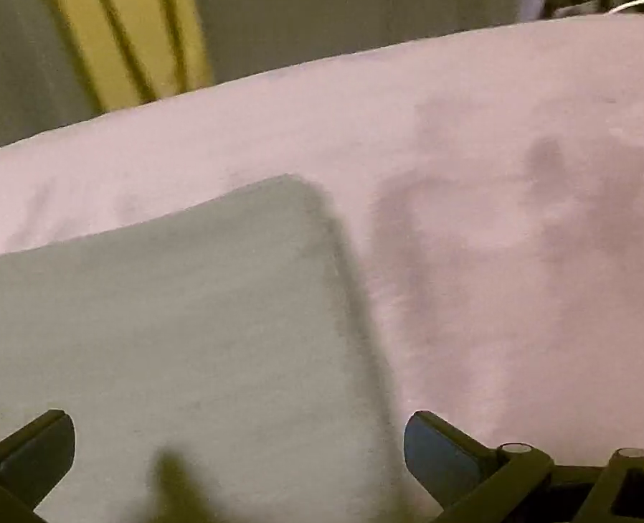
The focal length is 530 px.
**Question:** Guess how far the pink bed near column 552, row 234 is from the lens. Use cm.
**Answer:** 24.1 cm.

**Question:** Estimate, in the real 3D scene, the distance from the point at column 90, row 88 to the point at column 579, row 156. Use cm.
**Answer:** 99.8 cm.

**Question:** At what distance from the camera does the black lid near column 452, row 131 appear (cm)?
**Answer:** I can't tell, because I don't see any black lid.

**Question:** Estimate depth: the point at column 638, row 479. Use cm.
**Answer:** 7.7 cm.

